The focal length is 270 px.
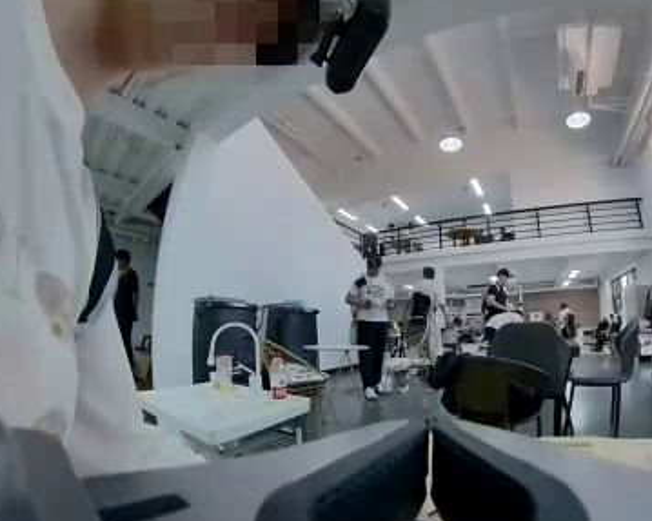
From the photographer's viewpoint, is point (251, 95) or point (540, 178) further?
point (540, 178)

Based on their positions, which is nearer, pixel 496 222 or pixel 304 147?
pixel 496 222

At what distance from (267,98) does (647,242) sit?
7461 mm

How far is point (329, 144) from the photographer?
7.310 m

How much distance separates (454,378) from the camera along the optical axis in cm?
103.7

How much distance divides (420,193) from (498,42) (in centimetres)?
408.9

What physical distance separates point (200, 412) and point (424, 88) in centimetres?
649.9

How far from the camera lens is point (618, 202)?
388.2 centimetres

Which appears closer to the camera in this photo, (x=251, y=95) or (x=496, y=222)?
(x=251, y=95)

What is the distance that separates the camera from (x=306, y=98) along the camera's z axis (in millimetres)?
5802

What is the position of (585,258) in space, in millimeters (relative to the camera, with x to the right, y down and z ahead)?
(6006, -169, 4526)

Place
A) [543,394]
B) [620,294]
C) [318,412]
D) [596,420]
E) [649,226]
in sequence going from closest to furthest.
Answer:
[543,394] → [596,420] → [318,412] → [649,226] → [620,294]

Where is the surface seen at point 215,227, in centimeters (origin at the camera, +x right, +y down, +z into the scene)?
(-116.6, -34.2, 299.5)

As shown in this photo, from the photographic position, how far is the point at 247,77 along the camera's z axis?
2018 mm

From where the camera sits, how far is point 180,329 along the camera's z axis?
214.3 centimetres

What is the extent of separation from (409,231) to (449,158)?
2285 millimetres

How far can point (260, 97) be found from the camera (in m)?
1.954

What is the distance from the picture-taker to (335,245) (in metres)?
4.747

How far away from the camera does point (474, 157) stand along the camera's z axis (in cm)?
601.2

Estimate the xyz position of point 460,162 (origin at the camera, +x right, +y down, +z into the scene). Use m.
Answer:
(3.259, -2.609, 6.230)

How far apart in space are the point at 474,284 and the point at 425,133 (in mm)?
4381

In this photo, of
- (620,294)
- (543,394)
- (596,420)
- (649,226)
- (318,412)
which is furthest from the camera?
(620,294)

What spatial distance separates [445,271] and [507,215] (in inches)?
87.81
